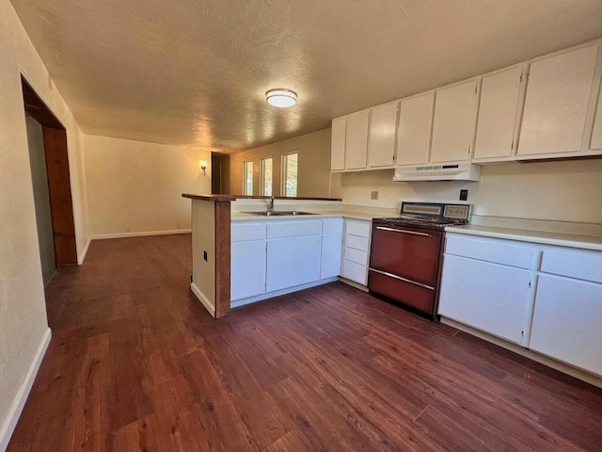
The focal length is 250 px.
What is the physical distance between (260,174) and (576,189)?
5523 mm

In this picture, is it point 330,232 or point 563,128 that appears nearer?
point 563,128

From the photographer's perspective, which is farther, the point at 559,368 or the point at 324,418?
the point at 559,368

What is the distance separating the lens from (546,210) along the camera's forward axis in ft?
7.13

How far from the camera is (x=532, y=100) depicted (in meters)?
1.99

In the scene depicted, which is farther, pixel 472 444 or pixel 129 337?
pixel 129 337

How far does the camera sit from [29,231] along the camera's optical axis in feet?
5.51

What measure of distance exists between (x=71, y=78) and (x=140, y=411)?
316cm

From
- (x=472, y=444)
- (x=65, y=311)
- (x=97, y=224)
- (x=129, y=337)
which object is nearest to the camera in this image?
(x=472, y=444)

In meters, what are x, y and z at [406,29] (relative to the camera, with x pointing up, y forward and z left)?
(1.31, 1.70, -0.71)

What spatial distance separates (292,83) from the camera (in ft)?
8.45

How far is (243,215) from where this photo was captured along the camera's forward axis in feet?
8.56

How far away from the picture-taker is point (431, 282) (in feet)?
7.94

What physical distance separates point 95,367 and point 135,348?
0.25 m

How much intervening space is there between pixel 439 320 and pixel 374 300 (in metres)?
0.66

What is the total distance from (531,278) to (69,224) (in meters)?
5.26

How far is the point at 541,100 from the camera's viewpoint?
1.96 meters

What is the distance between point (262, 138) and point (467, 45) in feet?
13.5

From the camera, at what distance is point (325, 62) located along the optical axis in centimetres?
214

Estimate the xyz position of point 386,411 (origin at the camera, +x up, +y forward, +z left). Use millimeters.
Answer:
(-1031, 1407, -472)

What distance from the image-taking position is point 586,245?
1594mm

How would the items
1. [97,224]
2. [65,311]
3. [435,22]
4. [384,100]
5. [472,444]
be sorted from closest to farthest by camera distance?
[472,444]
[435,22]
[65,311]
[384,100]
[97,224]

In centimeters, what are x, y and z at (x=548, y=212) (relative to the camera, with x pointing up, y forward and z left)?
(12, 216, -211)
